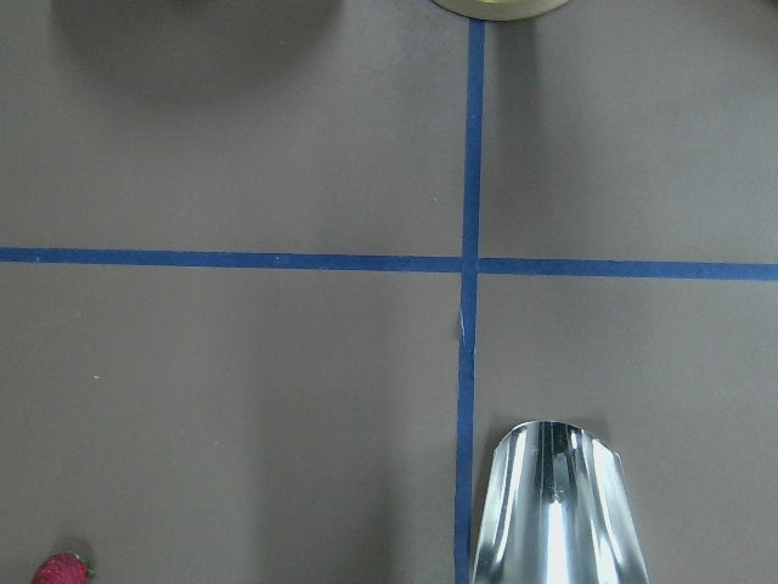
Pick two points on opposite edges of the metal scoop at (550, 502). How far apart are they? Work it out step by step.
Real size ≈ 8.0 cm
Edges: (485, 502), (627, 502)
Size in pixels = 627 - 485 = 142 px
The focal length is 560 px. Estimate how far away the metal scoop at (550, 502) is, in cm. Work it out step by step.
Depth = focal length × real size / size in pixels = 560 × 8.0 / 142 = 31.5 cm
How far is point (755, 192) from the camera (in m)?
0.340
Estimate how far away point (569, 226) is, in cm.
34.9
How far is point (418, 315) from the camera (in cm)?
35.4
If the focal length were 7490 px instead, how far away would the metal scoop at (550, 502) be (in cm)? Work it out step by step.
Depth = focal length × real size / size in pixels = 7490 × 8.0 / 142 = 422.0 cm
